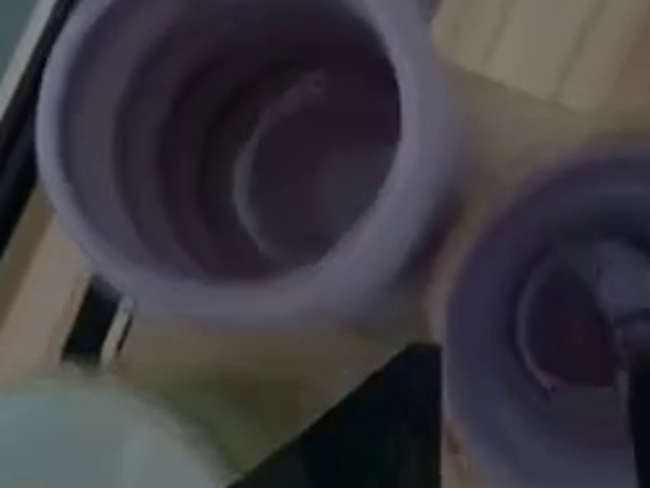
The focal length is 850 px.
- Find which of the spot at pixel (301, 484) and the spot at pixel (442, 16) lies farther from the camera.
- the spot at pixel (442, 16)
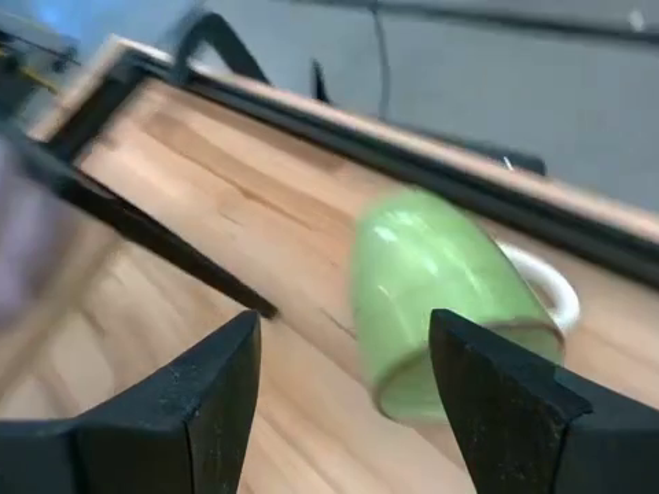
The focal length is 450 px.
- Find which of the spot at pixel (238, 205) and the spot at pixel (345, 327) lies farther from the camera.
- the spot at pixel (238, 205)
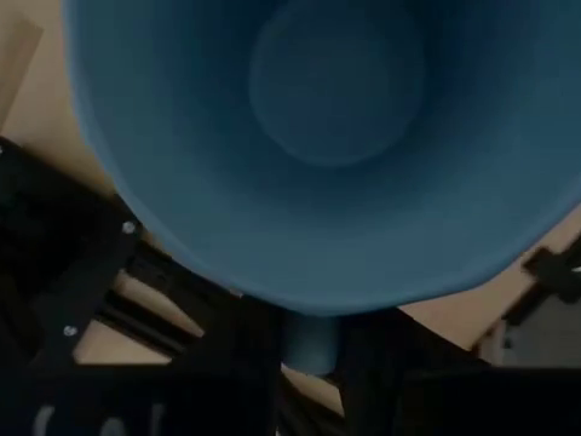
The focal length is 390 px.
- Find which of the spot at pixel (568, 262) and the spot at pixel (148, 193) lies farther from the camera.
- the spot at pixel (568, 262)
